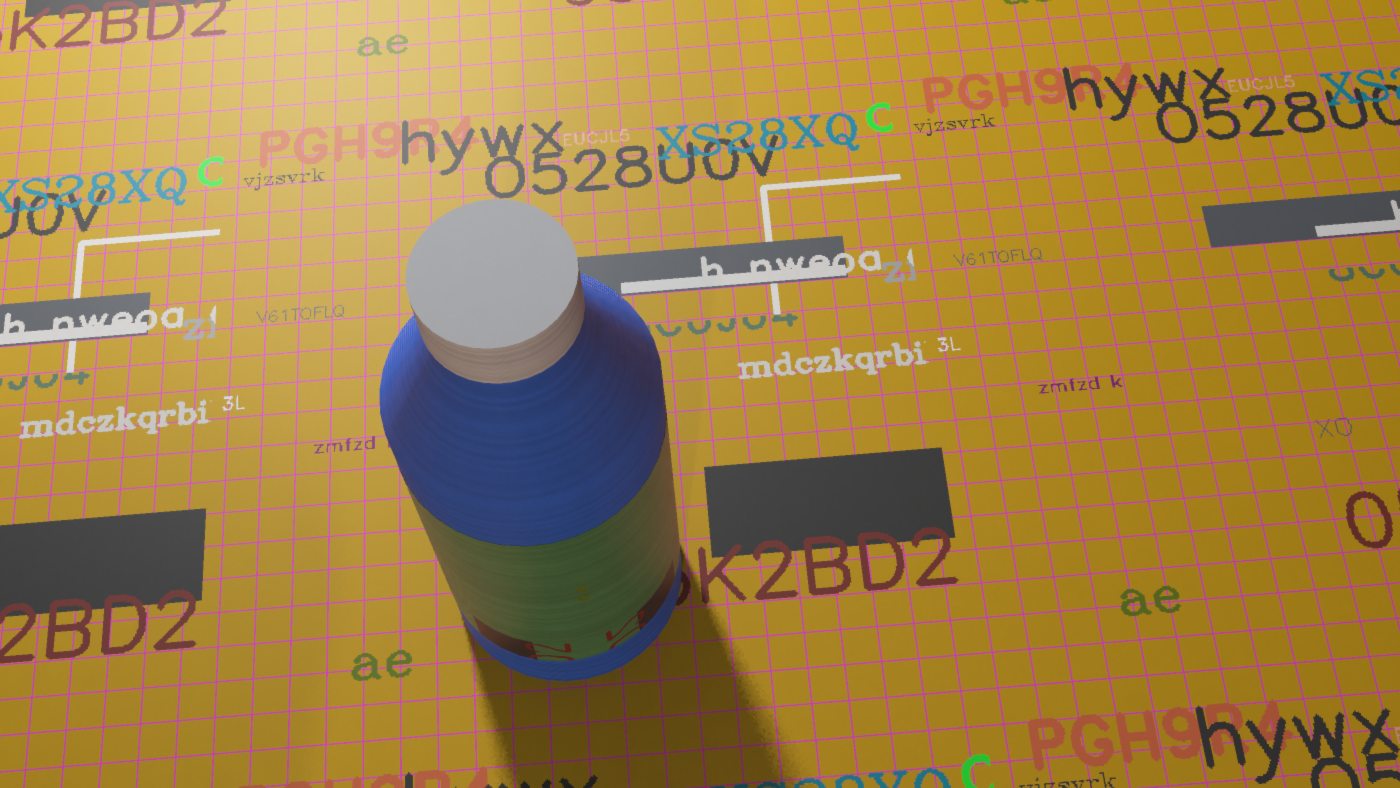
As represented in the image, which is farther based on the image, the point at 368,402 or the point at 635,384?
the point at 368,402

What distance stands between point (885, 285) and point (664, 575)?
111 mm

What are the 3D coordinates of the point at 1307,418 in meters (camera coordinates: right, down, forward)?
(0.152, 0.006, 0.454)

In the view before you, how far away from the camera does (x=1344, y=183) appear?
0.485 m

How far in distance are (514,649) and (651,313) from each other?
103 mm

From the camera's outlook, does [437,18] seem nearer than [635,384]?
No

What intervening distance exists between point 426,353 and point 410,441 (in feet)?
0.068

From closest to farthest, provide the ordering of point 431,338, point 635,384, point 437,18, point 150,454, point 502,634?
point 431,338
point 635,384
point 502,634
point 150,454
point 437,18

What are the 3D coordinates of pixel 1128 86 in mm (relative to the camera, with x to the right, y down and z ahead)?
(118, -85, 501)

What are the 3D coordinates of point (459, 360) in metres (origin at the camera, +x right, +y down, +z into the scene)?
(-0.042, -0.006, 0.314)

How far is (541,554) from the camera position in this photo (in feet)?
1.173

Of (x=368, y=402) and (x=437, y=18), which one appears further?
(x=437, y=18)

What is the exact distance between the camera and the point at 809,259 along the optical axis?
1.572 ft

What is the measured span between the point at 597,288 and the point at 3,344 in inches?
8.10

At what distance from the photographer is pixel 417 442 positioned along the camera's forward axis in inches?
13.36

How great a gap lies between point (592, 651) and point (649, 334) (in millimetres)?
92

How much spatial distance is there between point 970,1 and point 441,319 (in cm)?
25.9

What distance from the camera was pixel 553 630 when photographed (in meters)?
0.397

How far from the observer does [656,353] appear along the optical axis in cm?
35.4

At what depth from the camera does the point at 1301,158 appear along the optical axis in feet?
1.605

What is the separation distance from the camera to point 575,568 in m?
0.368

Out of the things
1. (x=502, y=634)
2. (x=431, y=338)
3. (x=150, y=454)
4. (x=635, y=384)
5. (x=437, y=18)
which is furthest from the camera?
(x=437, y=18)

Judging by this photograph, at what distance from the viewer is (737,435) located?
457 millimetres
